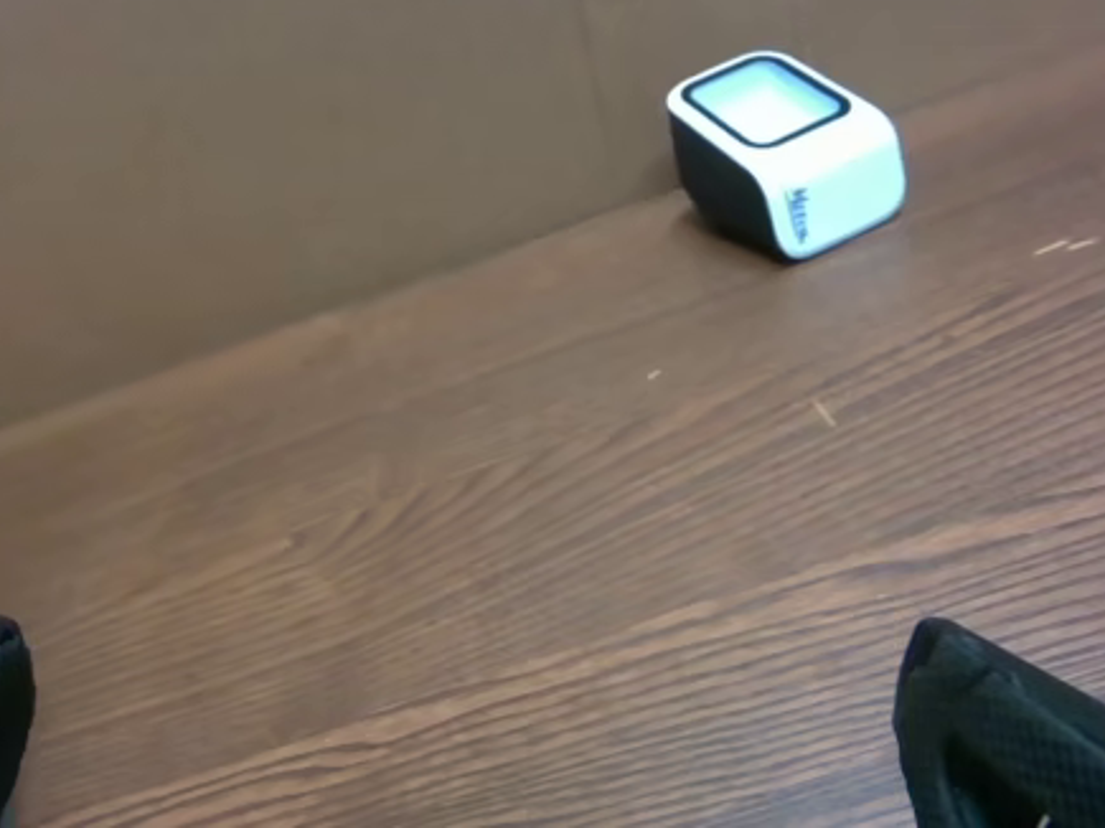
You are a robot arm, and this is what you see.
I'm curious how wide the white barcode scanner is. Roughly is fine.
0.12 meters
